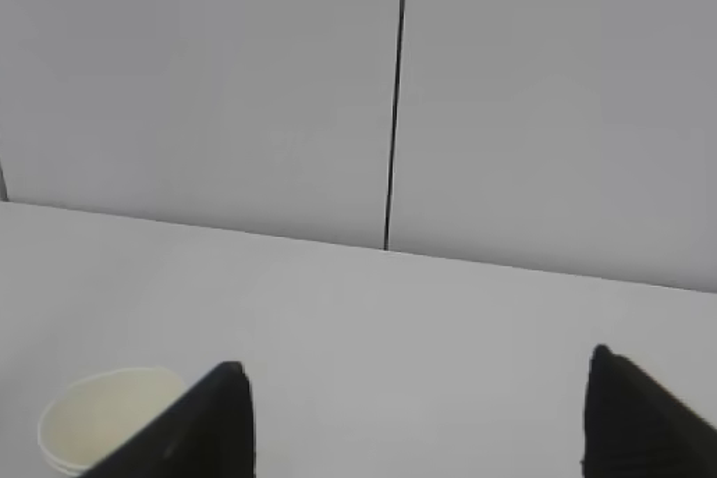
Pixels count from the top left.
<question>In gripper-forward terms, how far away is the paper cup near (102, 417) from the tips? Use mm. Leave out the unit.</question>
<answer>206</answer>
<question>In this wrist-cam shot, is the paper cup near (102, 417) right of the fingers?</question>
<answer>no</answer>
